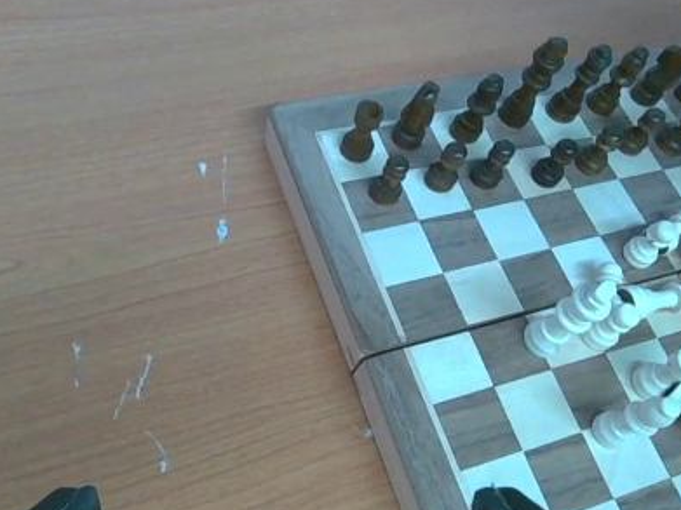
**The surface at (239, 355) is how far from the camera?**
Roughly 12.3 inches.

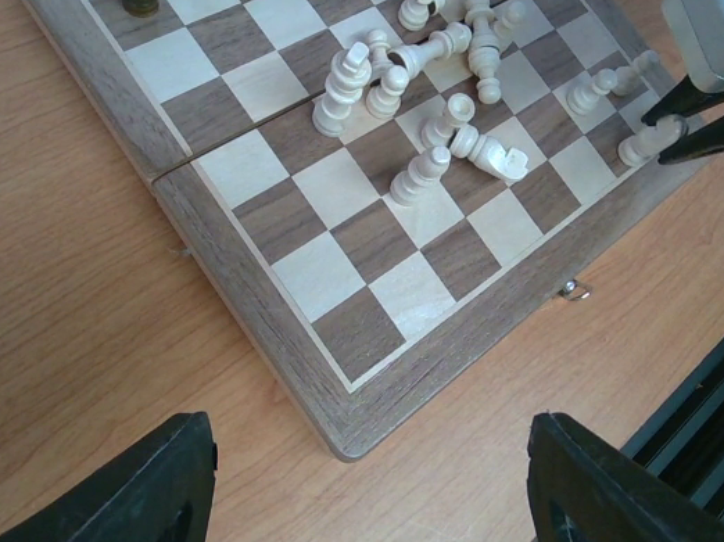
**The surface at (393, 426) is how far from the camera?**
Roughly 9.0 inches.

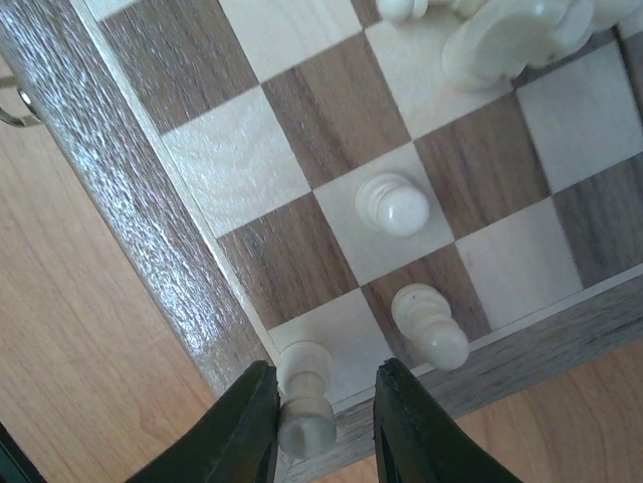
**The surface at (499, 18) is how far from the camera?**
Roughly 2.8 inches.

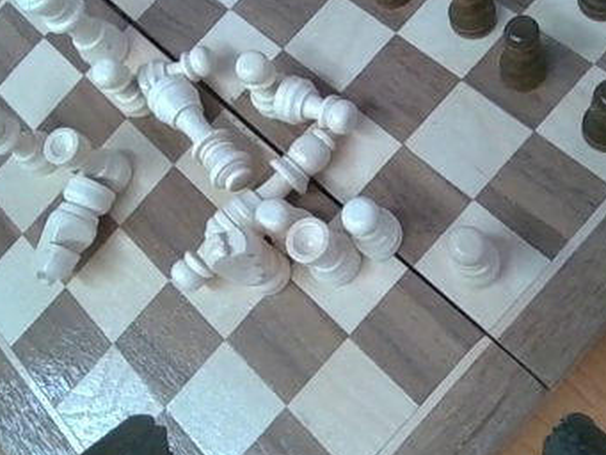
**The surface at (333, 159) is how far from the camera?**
Roughly 9.4 inches.

